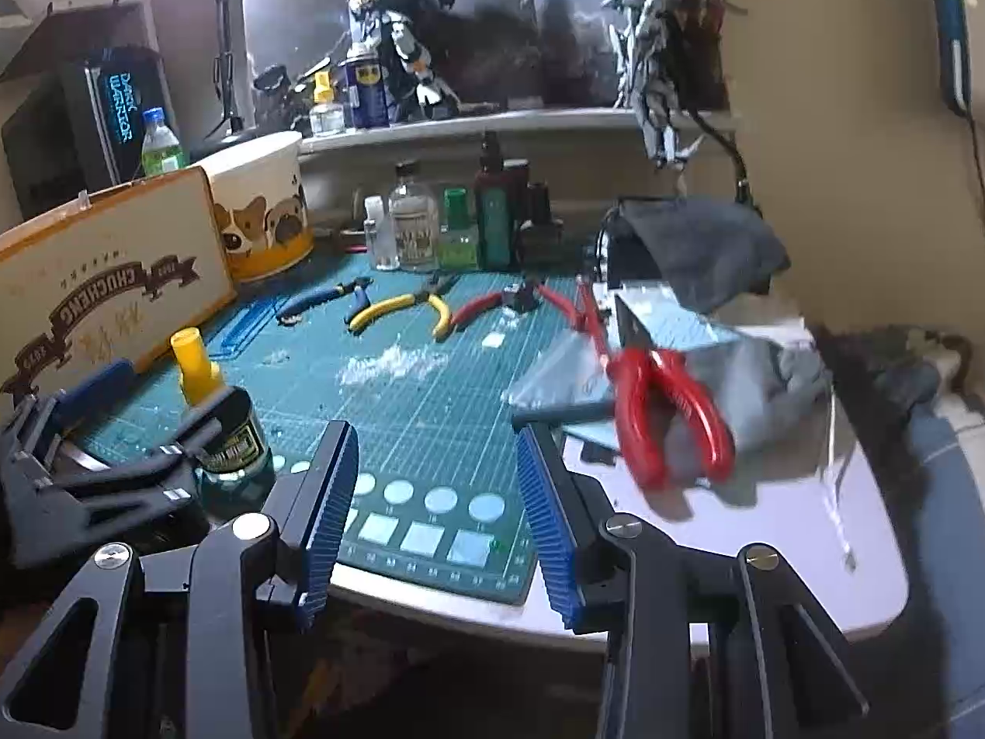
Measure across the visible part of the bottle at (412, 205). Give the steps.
Physical size ~ 11.2 cm
Opposite edges: (410, 160), (415, 271)
Size in pixels = sqrt((415 - 410)**2 + (271 - 160)**2) = 111 px
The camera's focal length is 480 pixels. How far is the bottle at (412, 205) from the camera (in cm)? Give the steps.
Distance = focal length * physical size / size in pixels = 480 * 11.2 / 111 = 48.4 cm
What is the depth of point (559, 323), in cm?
35.6
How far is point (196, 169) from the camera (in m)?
0.428
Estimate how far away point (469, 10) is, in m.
0.562
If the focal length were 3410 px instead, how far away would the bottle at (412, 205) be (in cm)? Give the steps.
Distance = focal length * physical size / size in pixels = 3410 * 11.2 / 111 = 344.1 cm
